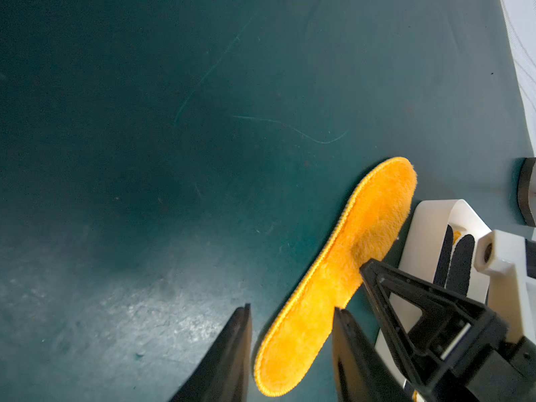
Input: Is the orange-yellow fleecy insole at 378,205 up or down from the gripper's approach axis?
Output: Down.
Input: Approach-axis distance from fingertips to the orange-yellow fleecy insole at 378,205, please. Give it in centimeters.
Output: ~13.3cm.
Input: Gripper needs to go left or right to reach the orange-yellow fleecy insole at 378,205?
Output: Right.
